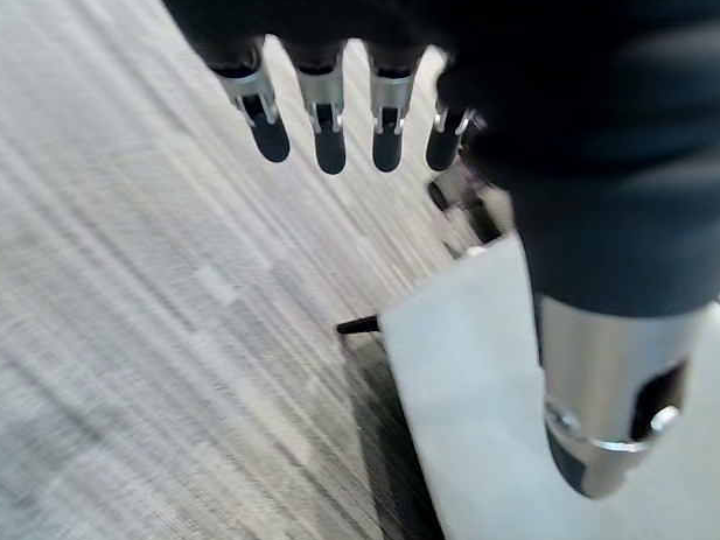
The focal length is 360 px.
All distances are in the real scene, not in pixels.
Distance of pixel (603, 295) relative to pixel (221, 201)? 0.727m
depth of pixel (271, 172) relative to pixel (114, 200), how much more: 0.331m
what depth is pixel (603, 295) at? 0.068m
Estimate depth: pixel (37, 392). 0.381m
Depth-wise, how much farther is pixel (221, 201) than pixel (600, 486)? 0.609m
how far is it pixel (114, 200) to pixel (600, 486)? 0.637m
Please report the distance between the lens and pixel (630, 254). 0.062m
